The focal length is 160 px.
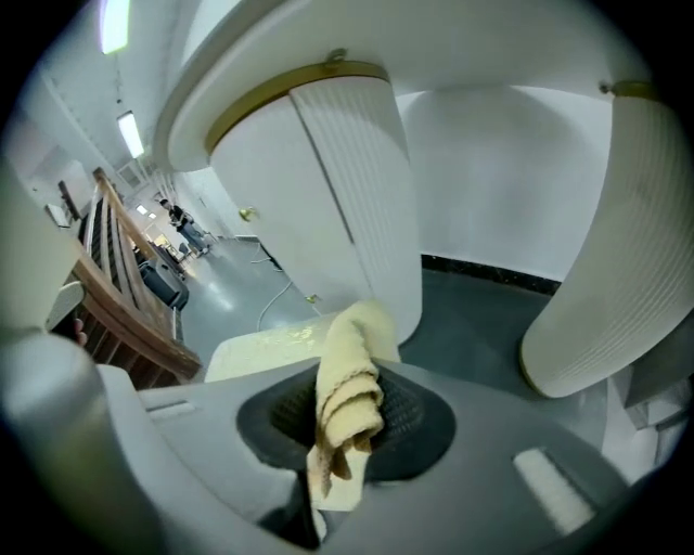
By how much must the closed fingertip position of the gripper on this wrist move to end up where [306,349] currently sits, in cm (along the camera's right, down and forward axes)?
(-4.9, 5.1, 10.5)

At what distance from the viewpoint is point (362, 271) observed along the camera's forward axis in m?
0.314

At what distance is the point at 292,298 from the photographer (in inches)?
39.42

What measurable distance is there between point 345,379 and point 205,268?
3.172 m

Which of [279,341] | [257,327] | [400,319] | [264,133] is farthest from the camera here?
[257,327]

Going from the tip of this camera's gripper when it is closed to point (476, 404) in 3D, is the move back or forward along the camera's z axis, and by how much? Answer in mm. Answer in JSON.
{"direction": "back", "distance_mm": 64}

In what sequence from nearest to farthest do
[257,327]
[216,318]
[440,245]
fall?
[440,245]
[257,327]
[216,318]

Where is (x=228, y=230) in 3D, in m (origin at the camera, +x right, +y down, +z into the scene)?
(-2.162, -0.817, 2.548)

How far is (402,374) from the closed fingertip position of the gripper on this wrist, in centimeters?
4.7

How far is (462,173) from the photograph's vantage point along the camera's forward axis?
0.422 m

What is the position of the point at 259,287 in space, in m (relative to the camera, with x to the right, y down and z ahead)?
(-0.700, 0.104, 1.223)

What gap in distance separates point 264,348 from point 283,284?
0.968 meters

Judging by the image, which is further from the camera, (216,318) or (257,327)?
(216,318)

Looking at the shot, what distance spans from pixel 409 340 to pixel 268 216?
0.608m

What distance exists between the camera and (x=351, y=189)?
21.4 centimetres

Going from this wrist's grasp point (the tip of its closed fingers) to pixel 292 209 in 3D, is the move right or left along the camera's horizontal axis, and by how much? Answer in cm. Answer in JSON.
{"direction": "left", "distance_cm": 7.1}

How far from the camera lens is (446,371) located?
452 mm

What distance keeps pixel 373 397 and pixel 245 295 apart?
143.0 cm

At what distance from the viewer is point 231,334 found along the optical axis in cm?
93.9

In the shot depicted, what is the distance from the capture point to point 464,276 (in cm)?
68.0

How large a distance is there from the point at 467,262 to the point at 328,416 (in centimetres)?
80.6

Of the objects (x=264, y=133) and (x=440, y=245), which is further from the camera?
(x=440, y=245)

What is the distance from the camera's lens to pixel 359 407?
6.9 centimetres

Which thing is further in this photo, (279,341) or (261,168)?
(279,341)

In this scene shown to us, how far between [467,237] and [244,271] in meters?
1.857

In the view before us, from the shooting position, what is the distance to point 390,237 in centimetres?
29.8

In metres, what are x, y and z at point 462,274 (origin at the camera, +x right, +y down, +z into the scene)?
(0.561, 0.000, 0.690)
